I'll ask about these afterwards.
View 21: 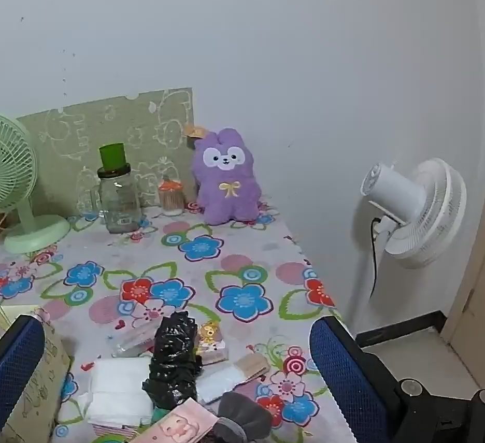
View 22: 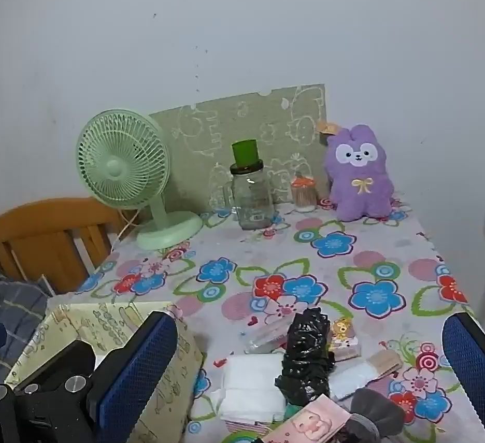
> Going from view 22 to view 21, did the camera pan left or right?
right
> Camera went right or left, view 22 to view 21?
right
